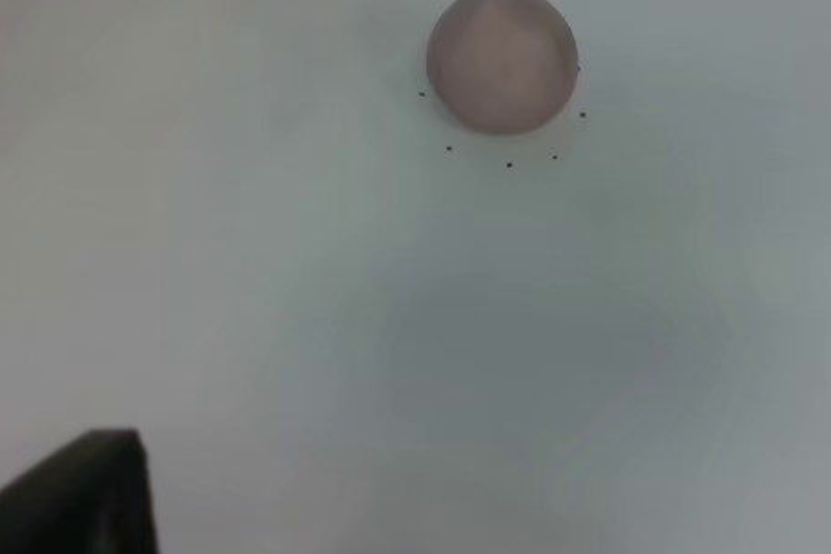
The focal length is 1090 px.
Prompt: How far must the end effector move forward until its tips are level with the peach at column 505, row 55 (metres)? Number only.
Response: 0.36

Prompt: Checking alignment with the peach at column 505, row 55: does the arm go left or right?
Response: left

